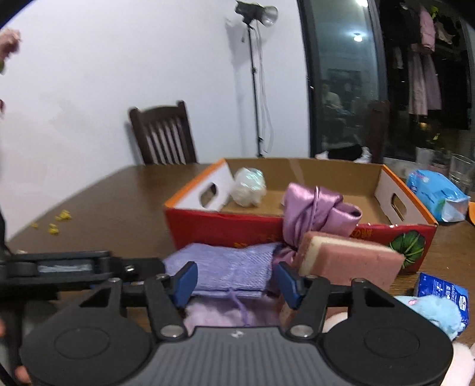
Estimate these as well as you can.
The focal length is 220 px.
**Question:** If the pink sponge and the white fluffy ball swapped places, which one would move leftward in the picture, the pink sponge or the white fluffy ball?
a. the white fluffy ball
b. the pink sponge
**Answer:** b. the pink sponge

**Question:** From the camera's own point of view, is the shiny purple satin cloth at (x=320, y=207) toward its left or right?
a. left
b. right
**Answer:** b. right

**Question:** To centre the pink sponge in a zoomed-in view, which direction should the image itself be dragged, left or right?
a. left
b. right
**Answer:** a. left

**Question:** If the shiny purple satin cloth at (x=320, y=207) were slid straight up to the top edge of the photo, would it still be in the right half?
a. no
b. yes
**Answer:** b. yes

